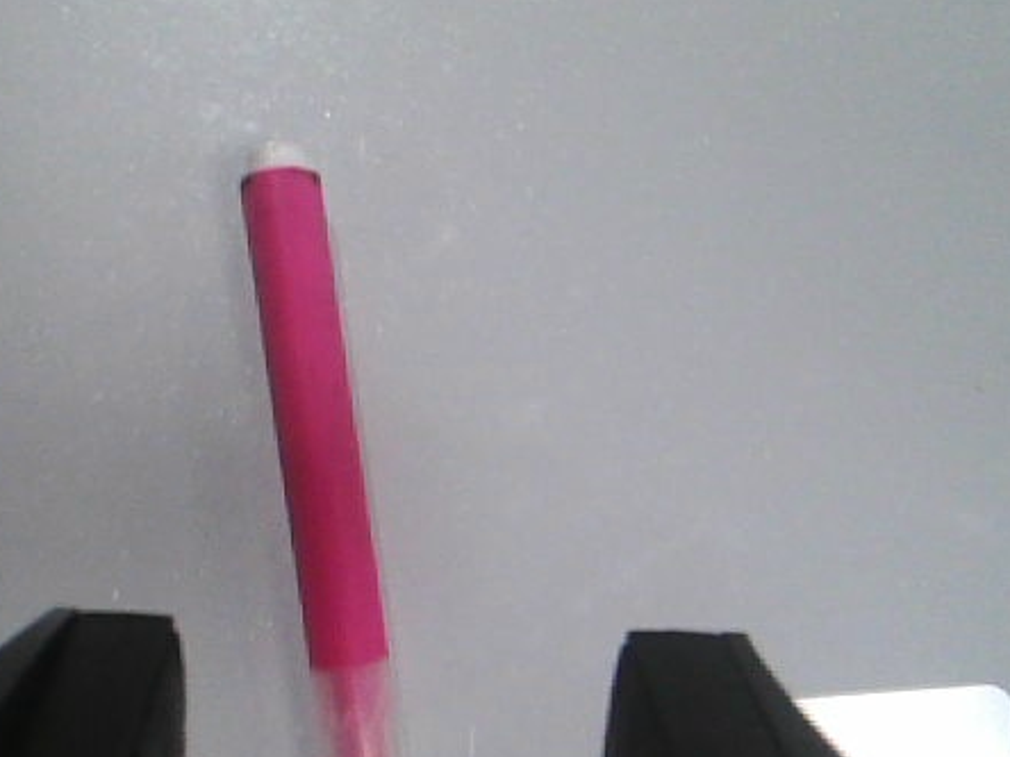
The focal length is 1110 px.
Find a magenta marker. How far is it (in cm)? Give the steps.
Pixel: (340, 580)
Endpoints: (289, 510), (366, 499)
Size in the image = sqrt((366 - 289)^2 + (510 - 499)^2) = 78 px
Physical size ≈ 1.5 cm
Depth = focal length * physical size / size in the image = 1110 * 1.5 / 78 = 21.3 cm
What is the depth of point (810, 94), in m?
0.227
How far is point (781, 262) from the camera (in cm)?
22.5
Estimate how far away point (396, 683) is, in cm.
22.0
